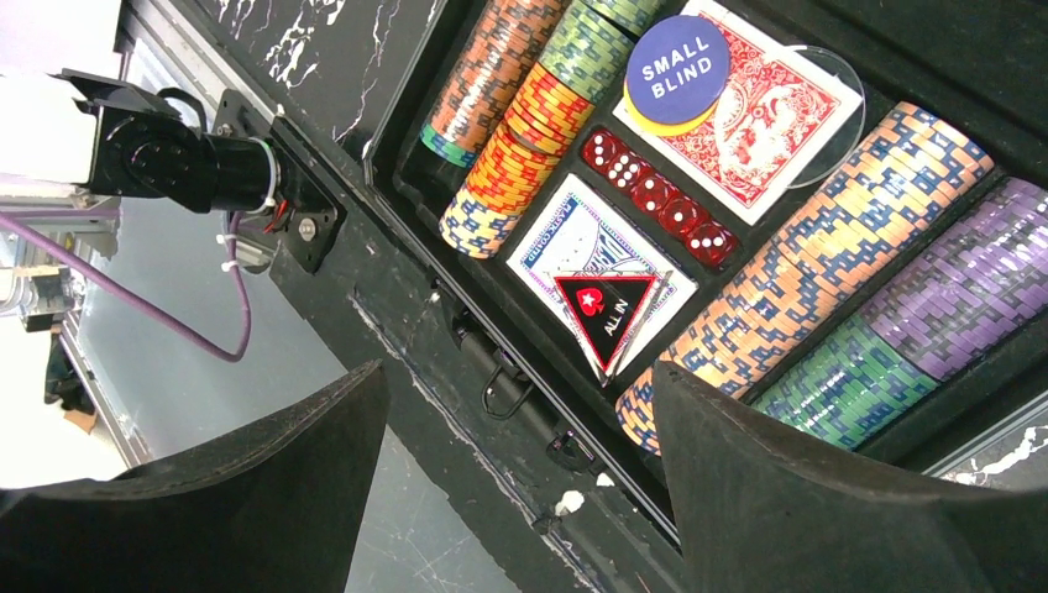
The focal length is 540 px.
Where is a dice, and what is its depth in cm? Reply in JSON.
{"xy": [653, 192], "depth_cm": 26.5}
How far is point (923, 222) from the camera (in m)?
0.197
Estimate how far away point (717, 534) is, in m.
0.098
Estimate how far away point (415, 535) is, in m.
0.424
